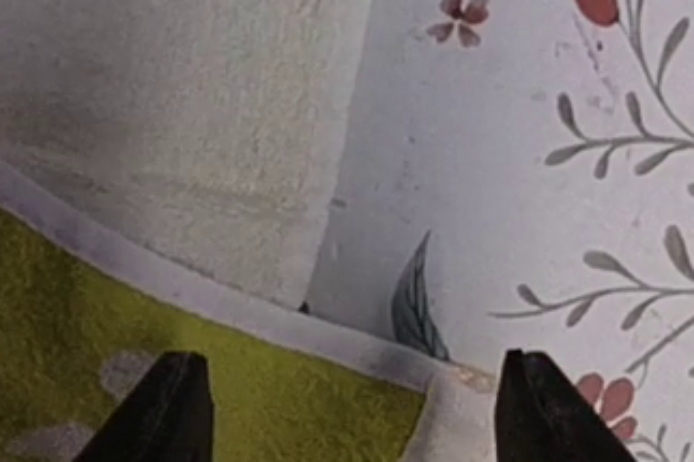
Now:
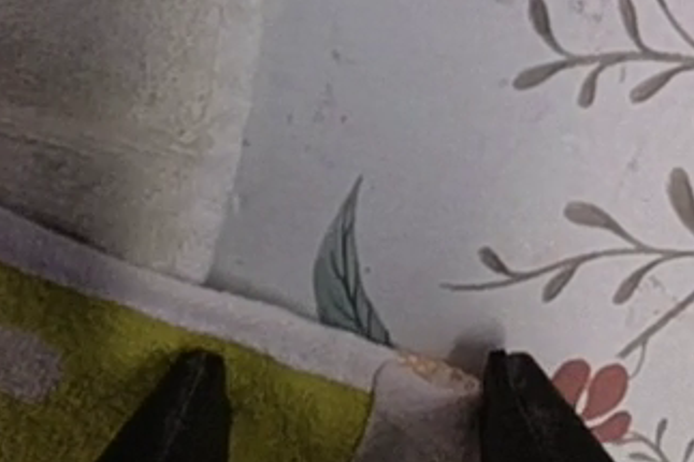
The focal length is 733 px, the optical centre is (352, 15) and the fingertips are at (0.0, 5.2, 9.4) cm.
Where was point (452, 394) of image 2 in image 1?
[487, 397]
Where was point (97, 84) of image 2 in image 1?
[220, 163]
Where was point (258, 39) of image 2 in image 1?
[345, 132]
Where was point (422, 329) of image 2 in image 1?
[473, 347]
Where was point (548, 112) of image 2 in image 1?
[571, 182]
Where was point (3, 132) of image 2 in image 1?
[147, 197]
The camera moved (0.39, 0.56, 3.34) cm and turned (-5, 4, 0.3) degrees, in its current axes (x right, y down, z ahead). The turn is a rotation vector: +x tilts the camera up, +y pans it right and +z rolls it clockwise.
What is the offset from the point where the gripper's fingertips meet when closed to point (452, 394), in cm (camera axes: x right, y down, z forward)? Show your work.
Same point in image 1: (487, 397)
Lens distortion: too large to triangulate
Depth by eye: about 9.3 cm
Right of the camera: about 1.4 cm
Down from the camera: about 5.3 cm
Offset = (right, down, depth) - fingertips = (1.4, 5.3, 9.3) - (0.0, 5.2, 9.4) = (1.4, 0.1, -0.1) cm
Is that point where the fingertips would close? yes
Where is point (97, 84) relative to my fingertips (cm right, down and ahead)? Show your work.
Same point in image 1: (220, 163)
Lens distortion: too large to triangulate
Depth by eye: about 9.9 cm
Right of the camera: about -3.6 cm
Down from the camera: about 1.0 cm
Offset = (right, down, depth) - fingertips = (-3.6, 1.0, 9.9) - (0.0, 5.2, 9.4) = (-3.6, -4.2, 0.5) cm
Is that point where the fingertips would close? no
